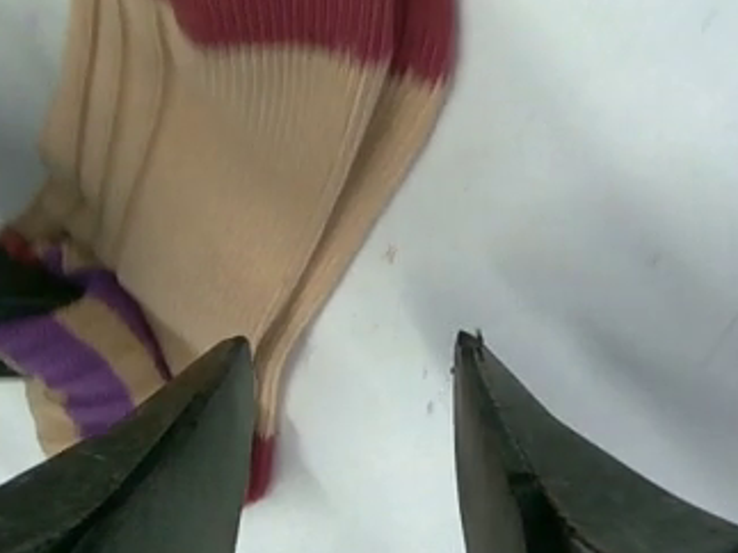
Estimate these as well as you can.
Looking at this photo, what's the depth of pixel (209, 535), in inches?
roughly 4.6 inches

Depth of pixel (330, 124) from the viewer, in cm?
roughly 17.0 centimeters

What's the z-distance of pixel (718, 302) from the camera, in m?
roughly 0.159 meters

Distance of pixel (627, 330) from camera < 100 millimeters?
no

